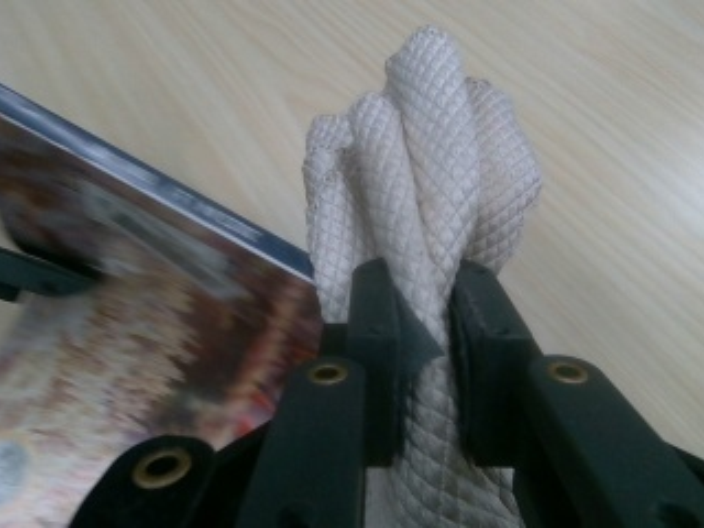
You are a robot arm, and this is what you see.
Depth of point (610, 177) minus depth of the cloth @ (425, 155) (metres)? -> The range offset of point (610, 177) beyond the cloth @ (425, 155) is 0.140 m.
Find the depth of the magazine @ (126, 287). Answer in metres. -> Along the camera's viewing axis, the magazine @ (126, 287) is 0.153 m out.
I want to know how far point (284, 31) is from the camera. Answer in metres. -> Looking through the camera, point (284, 31) is about 0.300 m away.
Estimate the distance between the camera and point (240, 100). Answer in metres. -> The estimated depth of point (240, 100) from the camera is 0.272 m.
Is point (513, 346) nearer the camera than point (588, 194) is? -> yes
Is the camera closer to point (300, 243) than to point (425, 405)? -> no
If you stretched a string from the cloth @ (425, 155) straight to the magazine @ (126, 287), how long would it be (metres)? -> As the crow flies, the cloth @ (425, 155) to the magazine @ (126, 287) is 0.106 m.
